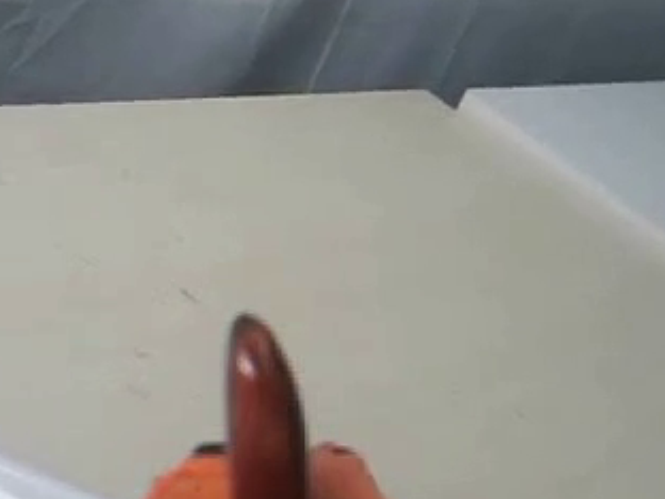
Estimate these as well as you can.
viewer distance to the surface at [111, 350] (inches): 17.9
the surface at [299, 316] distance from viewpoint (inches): 21.2
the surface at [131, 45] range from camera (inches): 30.2
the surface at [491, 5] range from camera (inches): 41.5
